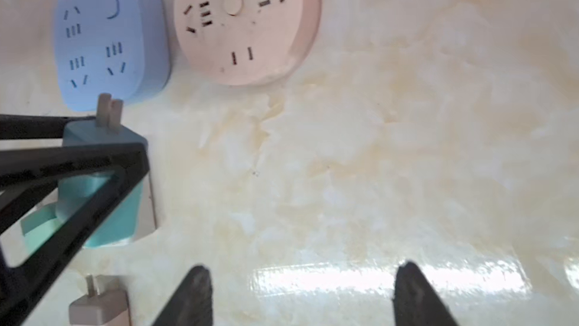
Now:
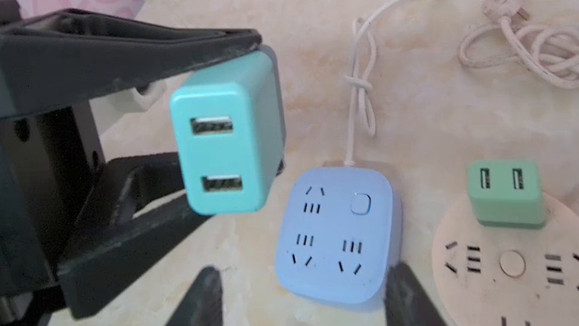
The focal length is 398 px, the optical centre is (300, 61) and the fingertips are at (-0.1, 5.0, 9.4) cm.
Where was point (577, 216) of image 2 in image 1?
out of view
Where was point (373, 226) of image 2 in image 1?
[126, 22]
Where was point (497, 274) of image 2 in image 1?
[224, 18]
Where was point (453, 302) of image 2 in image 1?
[196, 58]
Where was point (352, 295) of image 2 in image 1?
[125, 90]
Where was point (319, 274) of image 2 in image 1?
[97, 86]
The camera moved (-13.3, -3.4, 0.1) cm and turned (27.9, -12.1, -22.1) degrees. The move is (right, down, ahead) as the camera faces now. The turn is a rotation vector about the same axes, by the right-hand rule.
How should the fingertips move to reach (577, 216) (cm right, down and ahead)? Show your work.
In image 1: out of view, so can't triangulate
Depth ≈ 25.1 cm
Right of the camera ≈ 17.6 cm
Down from the camera ≈ 9.1 cm
Offset = (right, down, depth) - fingertips = (17.6, 9.1, 25.1) - (-0.1, 5.0, 9.4) = (17.7, 4.1, 15.7) cm
Between the fingers? no
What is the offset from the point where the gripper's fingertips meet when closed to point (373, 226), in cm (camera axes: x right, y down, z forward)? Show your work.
In image 1: (126, 22)
Lens distortion: small
With the camera's turn undone = (126, 22) rotated by (-27.9, 12.1, 22.1) degrees = (203, 168)
Disparity in x = 203 - 373 = -170 px
Pixels from centre = 203 - 300 = -97 px
Depth = (focal length * move right - pixels from centre * move ahead) / disparity = (398 * (-13.3) - (-97) * 0.1) / (-170) = (-5293.4 - (-9.7)) / (-170) = -5283.7 / (-170) = 31.1 cm
Right of the camera ≈ 5.7 cm
Down from the camera ≈ 12.0 cm
Offset = (right, down, depth) - fingertips = (5.7, 12.0, 31.1) - (-0.1, 5.0, 9.4) = (5.8, 7.0, 21.7) cm
Between the fingers? no
